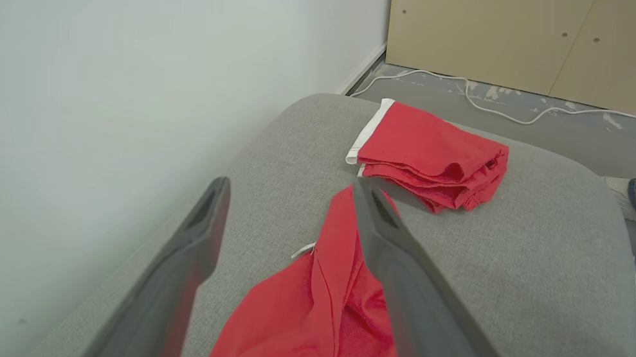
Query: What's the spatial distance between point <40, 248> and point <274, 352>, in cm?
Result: 36.2 cm
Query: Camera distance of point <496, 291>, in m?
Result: 0.323 m
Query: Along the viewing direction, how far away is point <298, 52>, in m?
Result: 0.742 m
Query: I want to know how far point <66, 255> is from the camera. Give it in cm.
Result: 41.1 cm
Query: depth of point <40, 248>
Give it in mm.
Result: 376 mm
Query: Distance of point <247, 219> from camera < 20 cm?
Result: nope
